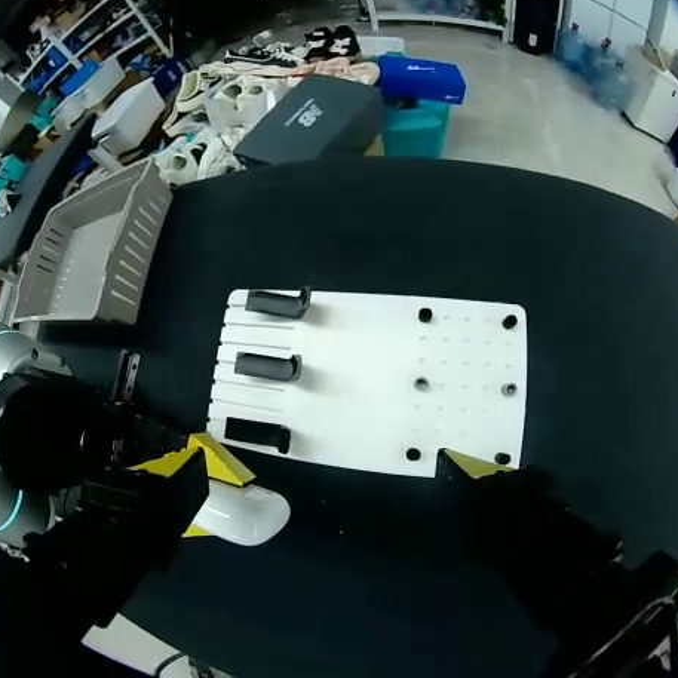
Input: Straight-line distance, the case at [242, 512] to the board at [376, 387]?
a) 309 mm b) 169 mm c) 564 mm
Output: b
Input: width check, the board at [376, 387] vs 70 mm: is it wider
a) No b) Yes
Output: b
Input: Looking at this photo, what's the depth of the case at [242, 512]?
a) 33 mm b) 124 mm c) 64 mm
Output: b
